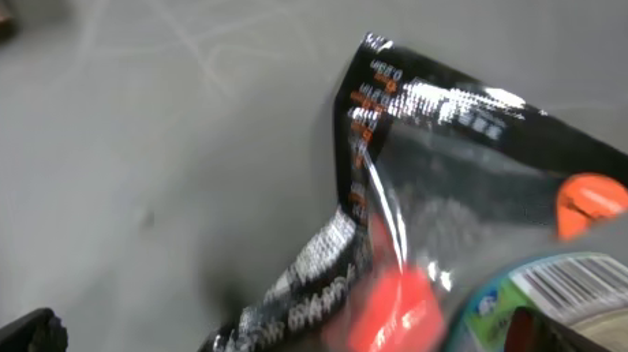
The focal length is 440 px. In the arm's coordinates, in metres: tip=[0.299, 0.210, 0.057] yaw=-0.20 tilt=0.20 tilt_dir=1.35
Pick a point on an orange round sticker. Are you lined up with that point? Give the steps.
Orange round sticker: pixel (595, 199)
Spot straight below the gripper: (282, 255)
Gap right in the image ~ 0.090 m
Gap up in the image ~ 0.019 m
Image right, in the arm's axes = (cos(yaw), sin(yaw)) = (cos(-0.20), sin(-0.20)) = (0.980, -0.199)
Image up, in the arm's axes = (-sin(yaw), cos(yaw)) = (0.199, 0.980)
Move = gap right * image right + gap up * image up = 0.090 * (0.980, -0.199) + 0.019 * (0.199, 0.980) = (0.092, 0.001) m
Goal = tip + move = (0.299, 0.210) + (0.092, 0.001) = (0.391, 0.211) m
Distance to move = sqrt(0.092**2 + 0.001**2) = 0.092 m
Lined up (within 0.02 m)? 0.092 >= 0.02, so no
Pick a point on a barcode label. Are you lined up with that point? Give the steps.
Barcode label: pixel (580, 285)
Spot straight below the gripper: (282, 255)
Gap right in the image ~ 0.080 m
Gap up in the image ~ 0.000 m
Image right, in the arm's axes = (cos(yaw), sin(yaw)) = (cos(-0.20), sin(-0.20)) = (0.980, -0.199)
Image up, in the arm's axes = (-sin(yaw), cos(yaw)) = (0.199, 0.980)
Move = gap right * image right + gap up * image up = 0.080 * (0.980, -0.199) + 0.000 * (0.199, 0.980) = (0.078, -0.016) m
Goal = tip + move = (0.299, 0.210) + (0.078, -0.016) = (0.377, 0.194) m
Distance to move = sqrt(0.078**2 + (-0.016)**2) = 0.080 m
Lined up (within 0.02 m)? 0.080 >= 0.02, so no
